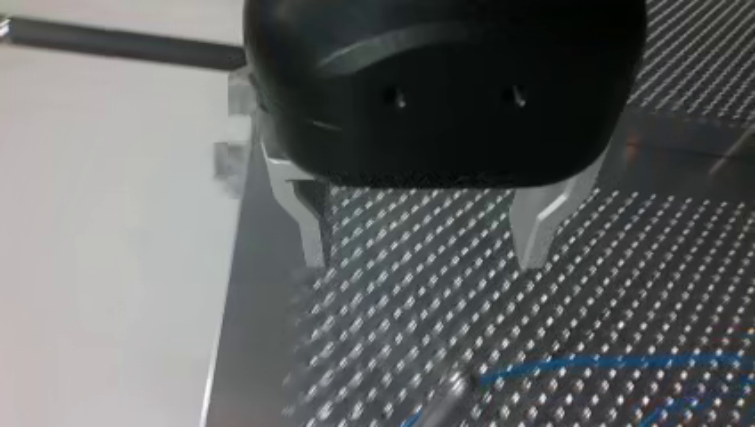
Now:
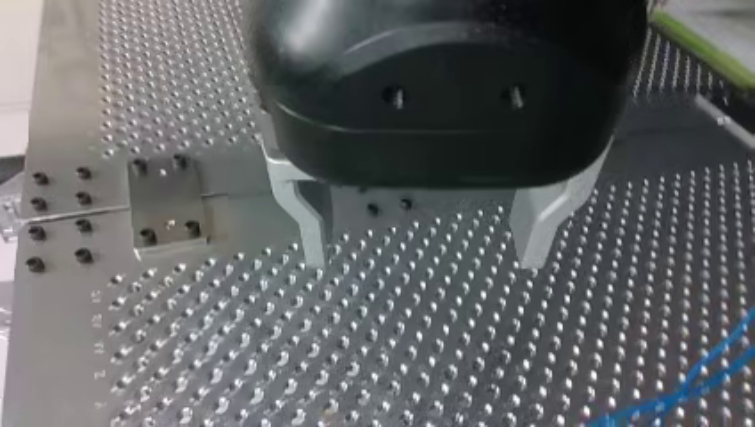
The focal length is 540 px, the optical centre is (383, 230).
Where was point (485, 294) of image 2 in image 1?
[601, 259]
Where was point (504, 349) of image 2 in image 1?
[606, 306]
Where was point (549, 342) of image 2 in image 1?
[645, 312]
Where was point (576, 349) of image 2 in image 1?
[667, 324]
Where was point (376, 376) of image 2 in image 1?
[499, 293]
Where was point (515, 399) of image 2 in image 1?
[605, 344]
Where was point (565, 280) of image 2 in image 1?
[674, 268]
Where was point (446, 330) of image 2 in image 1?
[561, 277]
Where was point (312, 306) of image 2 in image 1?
[459, 228]
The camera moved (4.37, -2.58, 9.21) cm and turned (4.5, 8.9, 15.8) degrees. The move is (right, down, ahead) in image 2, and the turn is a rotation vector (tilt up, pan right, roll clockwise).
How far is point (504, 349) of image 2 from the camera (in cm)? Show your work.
Match in image 1: (606, 306)
Lens distortion: small
Without the rotation = (606, 306) rotated by (-4.5, -8.9, -15.8) degrees = (533, 294)
Parallax in y = 294 - 349 = -55 px
Pixels from centre = 294 - 230 = 64 px
Depth = (focal length * move down - pixels from centre * move ahead) / parallax = (540 * (-2.58) - 64 * 9.21) / (-55) = (-1393.2 - 589.44) / (-55) = -1982.64 / (-55) = 36.0 cm
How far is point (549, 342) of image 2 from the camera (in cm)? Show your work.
Match in image 1: (645, 312)
Lens distortion: small
Without the rotation = (645, 312) rotated by (-4.5, -8.9, -15.8) degrees = (568, 289)
Parallax in y = 289 - 342 = -53 px
Pixels from centre = 289 - 230 = 59 px
Depth = (focal length * move down - pixels from centre * move ahead) / parallax = (540 * (-2.58) - 59 * 9.21) / (-53) = (-1393.2 - 543.39) / (-53) = -1936.59 / (-53) = 36.5 cm
